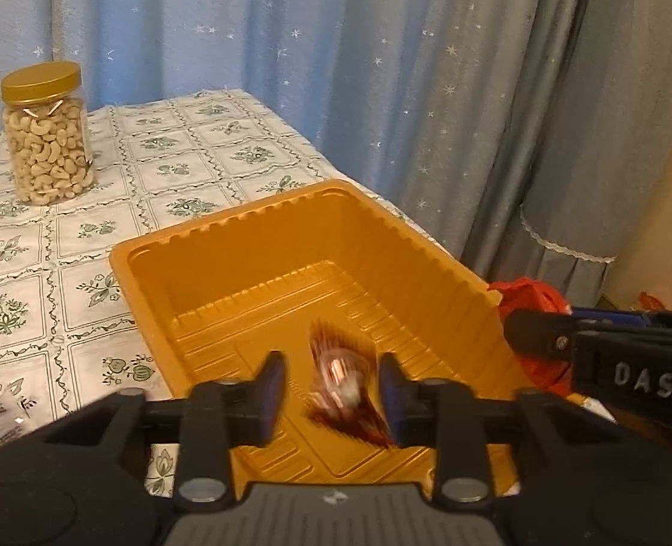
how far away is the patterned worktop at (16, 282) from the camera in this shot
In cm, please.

Approx. 32.2 cm.

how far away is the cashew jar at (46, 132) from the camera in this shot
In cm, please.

Approx. 37.0 cm.

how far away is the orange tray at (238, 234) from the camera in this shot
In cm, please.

Approx. 33.9 cm.

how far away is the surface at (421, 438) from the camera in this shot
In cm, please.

Approx. 9.8 cm.

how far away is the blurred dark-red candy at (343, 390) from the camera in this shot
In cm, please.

Approx. 13.5 cm.

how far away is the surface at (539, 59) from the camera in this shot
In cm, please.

Approx. 105.1 cm.

